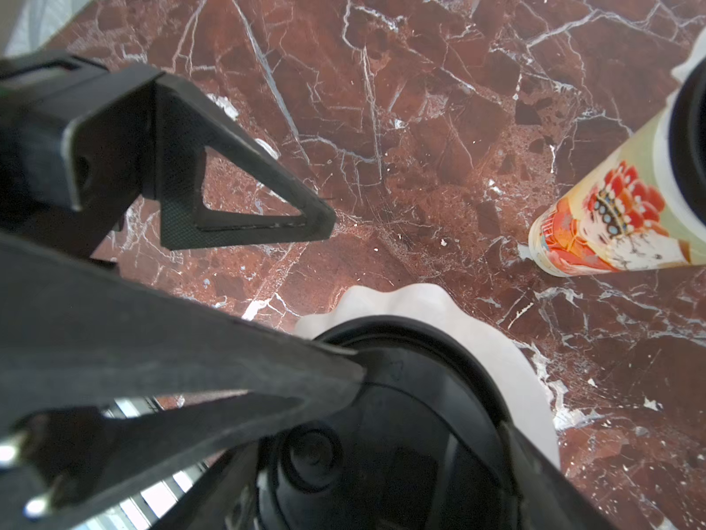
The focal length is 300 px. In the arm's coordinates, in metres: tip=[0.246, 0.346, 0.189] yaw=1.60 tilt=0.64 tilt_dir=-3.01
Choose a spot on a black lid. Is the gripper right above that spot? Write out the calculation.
Black lid: pixel (401, 436)
Spot straight below the gripper: (381, 437)
Gap right in the image ≈ 0.006 m
Gap up in the image ≈ 0.004 m
Image right, in the arm's axes = (cos(yaw), sin(yaw)) = (cos(1.60), sin(1.60)) = (-0.029, 1.000)
Image up, in the arm's axes = (-sin(yaw), cos(yaw)) = (-1.000, -0.029)
Move = gap right × image right + gap up × image up = 0.006 × (-0.029, 1.000) + 0.004 × (-1.000, -0.029) = (-0.004, 0.006) m
Goal = tip + move = (0.246, 0.346) + (-0.004, 0.006) = (0.242, 0.352) m
Distance to move = √((-0.004)² + 0.006²) = 0.007 m
Lined up (within 0.02 m)? 0.007 < 0.02, so yes
